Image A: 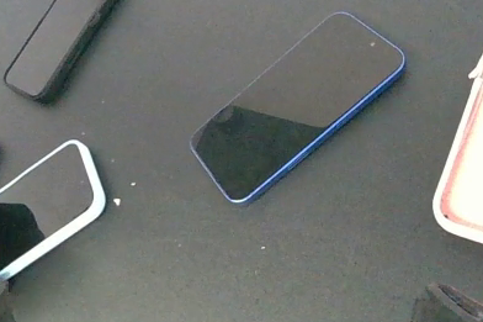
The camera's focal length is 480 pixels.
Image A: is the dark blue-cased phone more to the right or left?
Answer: right
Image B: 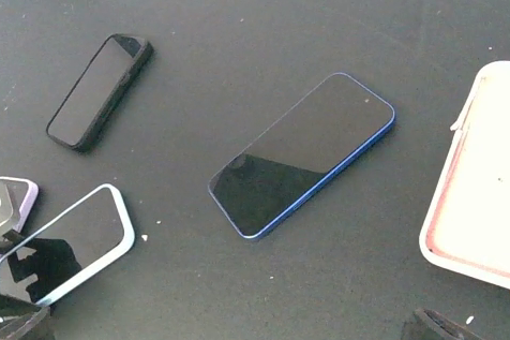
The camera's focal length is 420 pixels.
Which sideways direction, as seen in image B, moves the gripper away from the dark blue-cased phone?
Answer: left
